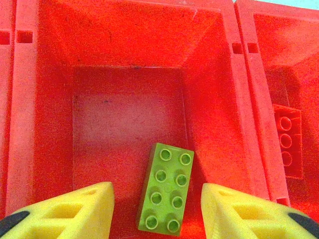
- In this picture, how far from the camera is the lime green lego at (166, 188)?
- 14.5cm
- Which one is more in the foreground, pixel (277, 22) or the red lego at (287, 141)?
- pixel (277, 22)
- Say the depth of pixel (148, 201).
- 14.1cm
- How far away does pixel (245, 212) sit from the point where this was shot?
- 7.1cm
